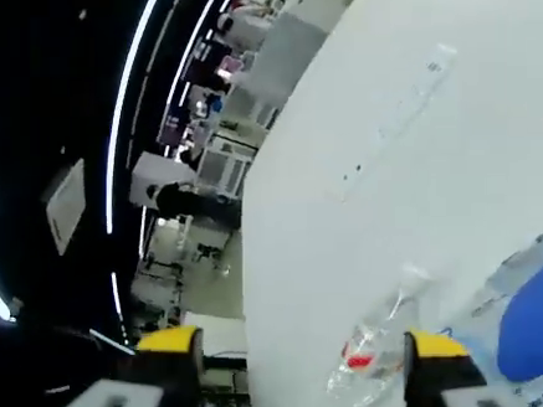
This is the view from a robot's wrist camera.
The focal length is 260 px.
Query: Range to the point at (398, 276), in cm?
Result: approx. 25.9 cm
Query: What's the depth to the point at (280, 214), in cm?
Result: approx. 63.4 cm
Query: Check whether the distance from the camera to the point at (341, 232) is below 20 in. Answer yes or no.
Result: yes
